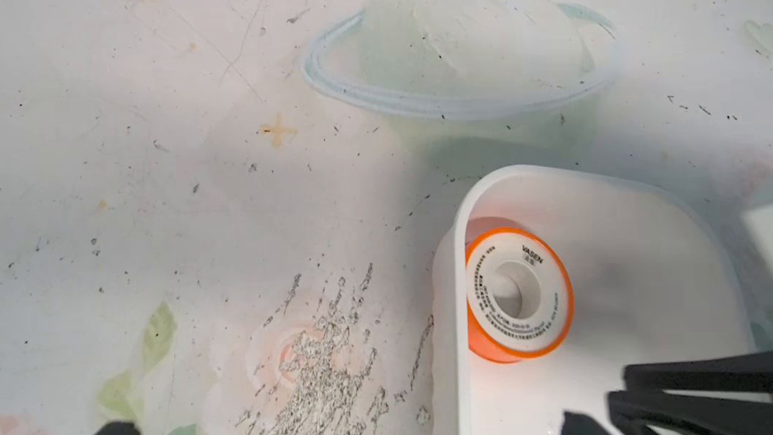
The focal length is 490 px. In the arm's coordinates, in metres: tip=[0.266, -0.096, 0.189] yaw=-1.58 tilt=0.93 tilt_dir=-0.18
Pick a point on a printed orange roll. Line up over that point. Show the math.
Printed orange roll: pixel (517, 276)
Spot straight below the gripper: (269, 403)
Error right in the picture ≈ 0.142 m
Error up in the picture ≈ 0.064 m
Picture right, in the arm's axes = (cos(yaw), sin(yaw)) = (cos(-1.58), sin(-1.58)) = (-0.009, -1.000)
Picture up, in the arm's axes = (-sin(yaw), cos(yaw)) = (1.000, -0.009)
Move = error right × picture right + error up × picture up = 0.142 × (-0.009, -1.000) + 0.064 × (1.000, -0.009) = (0.063, -0.143) m
Goal = tip + move = (0.266, -0.096) + (0.063, -0.143) = (0.329, -0.239) m
Distance to move = √(0.063² + (-0.143)²) = 0.156 m
Lined up before the move (within 0.02 m)? 0.156 ≥ 0.02, so no
